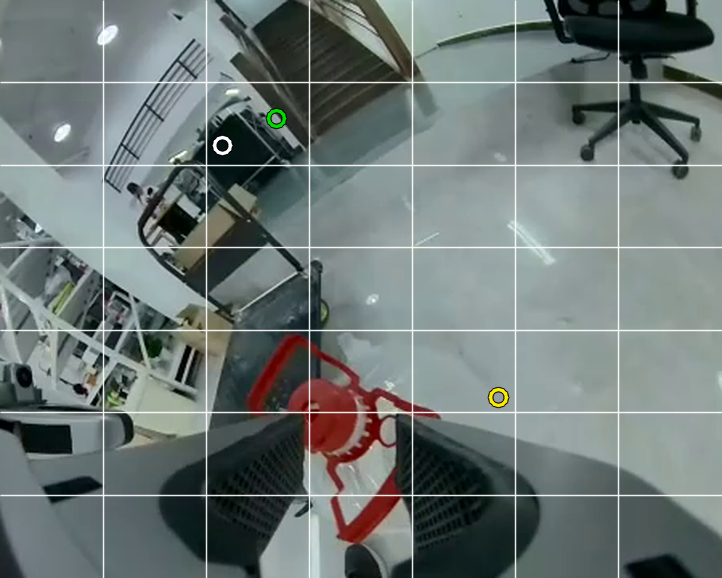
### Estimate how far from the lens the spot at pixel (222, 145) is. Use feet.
~6.7 ft

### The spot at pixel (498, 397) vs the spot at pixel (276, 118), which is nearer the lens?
The spot at pixel (498, 397)

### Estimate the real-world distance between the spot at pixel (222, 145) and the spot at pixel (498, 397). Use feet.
~9.5 ft

